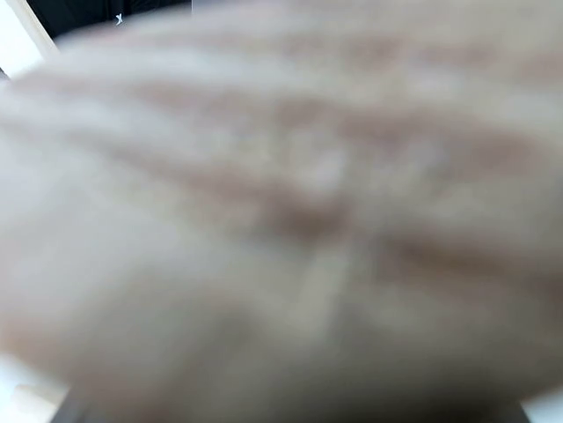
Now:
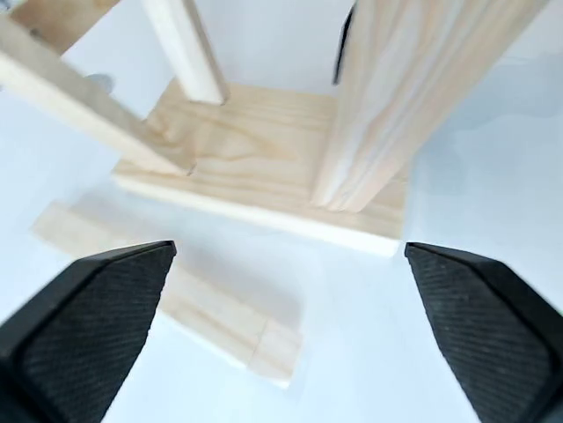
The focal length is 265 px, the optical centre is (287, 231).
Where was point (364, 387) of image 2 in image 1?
out of view
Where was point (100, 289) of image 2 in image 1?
on the gripper
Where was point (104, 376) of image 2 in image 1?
on the gripper
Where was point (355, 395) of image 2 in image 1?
out of view
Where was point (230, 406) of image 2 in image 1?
out of view
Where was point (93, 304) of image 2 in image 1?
on the gripper
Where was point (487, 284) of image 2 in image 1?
on the gripper
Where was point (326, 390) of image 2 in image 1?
out of view
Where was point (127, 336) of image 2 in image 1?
on the gripper
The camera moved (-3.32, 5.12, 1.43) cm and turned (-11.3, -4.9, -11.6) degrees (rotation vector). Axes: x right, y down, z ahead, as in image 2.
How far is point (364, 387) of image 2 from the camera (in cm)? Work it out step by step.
Match in image 1: out of view, so can't triangulate
Estimated depth ≈ 15.6 cm
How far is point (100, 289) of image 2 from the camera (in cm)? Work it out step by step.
Match in image 1: it moves with the camera, so can't triangulate
Estimated depth ≈ 6.3 cm
